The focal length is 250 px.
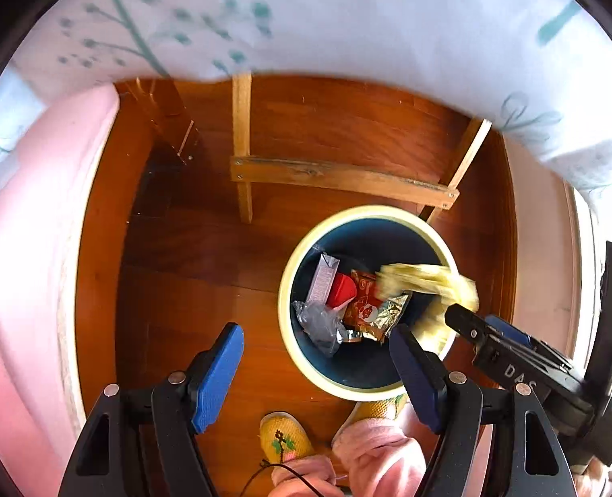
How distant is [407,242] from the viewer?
360 mm

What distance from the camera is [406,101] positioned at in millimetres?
681

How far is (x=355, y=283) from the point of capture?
476 mm

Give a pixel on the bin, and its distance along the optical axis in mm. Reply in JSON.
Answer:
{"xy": [330, 382], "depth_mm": 259}

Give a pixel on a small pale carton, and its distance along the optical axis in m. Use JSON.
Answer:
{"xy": [324, 276], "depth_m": 0.447}

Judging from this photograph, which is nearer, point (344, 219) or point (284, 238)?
point (344, 219)

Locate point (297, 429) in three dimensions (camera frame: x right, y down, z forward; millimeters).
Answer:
(-23, 405, 450)

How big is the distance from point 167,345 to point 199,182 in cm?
39.9

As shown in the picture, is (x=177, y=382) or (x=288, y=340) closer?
(x=177, y=382)

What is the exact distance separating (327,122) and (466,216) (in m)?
0.486

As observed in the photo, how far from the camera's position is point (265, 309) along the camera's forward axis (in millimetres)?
527

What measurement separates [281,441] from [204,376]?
518 millimetres

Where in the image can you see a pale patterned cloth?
(346, 34)

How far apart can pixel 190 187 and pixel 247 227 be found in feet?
0.602

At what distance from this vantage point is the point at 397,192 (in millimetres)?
421

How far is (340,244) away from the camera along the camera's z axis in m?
0.435

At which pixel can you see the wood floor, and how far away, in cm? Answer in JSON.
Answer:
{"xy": [185, 248], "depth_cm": 53.0}

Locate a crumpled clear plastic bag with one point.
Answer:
(320, 326)

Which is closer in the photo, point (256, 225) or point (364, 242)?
point (364, 242)

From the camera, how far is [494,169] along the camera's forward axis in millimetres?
653

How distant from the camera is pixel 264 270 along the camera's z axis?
54.1 centimetres

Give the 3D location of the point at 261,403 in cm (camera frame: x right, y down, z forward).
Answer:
(-10.7, 35.8, 49.0)
